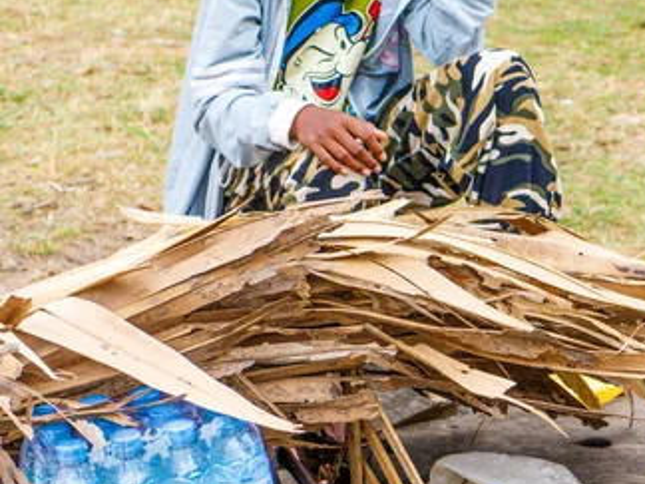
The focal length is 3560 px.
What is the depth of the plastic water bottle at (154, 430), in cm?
478.4
